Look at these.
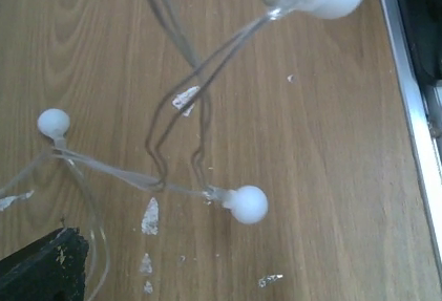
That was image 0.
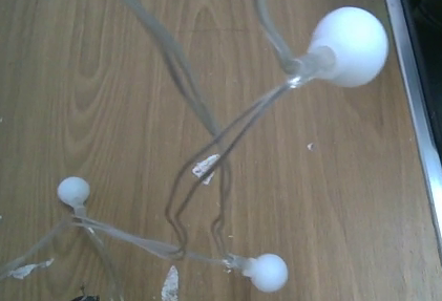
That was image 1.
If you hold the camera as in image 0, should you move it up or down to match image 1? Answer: up
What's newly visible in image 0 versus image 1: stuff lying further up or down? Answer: down
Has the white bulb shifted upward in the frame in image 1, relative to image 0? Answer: no
